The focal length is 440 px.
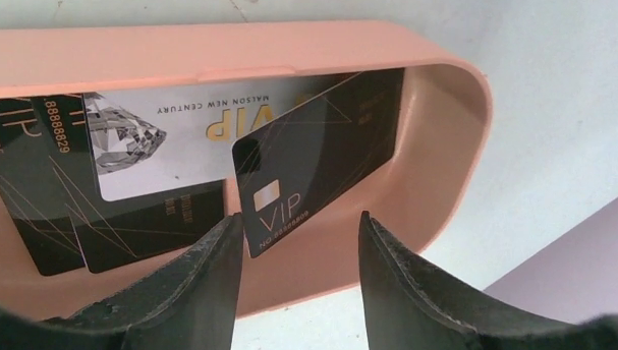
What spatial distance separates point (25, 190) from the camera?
13.7 cm

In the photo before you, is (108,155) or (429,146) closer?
(108,155)

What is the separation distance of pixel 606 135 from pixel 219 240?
29.1cm

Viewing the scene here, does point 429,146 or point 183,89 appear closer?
point 183,89

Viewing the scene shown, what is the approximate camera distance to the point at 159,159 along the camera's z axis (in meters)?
0.15

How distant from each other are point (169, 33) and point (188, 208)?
2.75 inches

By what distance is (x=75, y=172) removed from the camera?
0.454 feet

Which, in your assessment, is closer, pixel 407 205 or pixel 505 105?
pixel 407 205

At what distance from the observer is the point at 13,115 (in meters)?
0.12

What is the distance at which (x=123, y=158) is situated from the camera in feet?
0.47

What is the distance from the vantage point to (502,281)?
41.6 cm

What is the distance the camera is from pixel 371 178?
197 mm

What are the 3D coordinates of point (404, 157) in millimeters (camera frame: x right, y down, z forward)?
(42, -8, 193)

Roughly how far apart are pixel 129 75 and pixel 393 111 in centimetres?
11.0

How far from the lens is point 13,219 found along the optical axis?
0.14 meters

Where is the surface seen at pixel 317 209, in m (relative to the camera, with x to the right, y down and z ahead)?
(0.003, 0.014, 0.182)

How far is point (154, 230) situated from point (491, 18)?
0.542ft

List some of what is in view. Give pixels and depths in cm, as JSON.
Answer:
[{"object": "salmon-pink tray", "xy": [175, 41], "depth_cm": 11.8}]
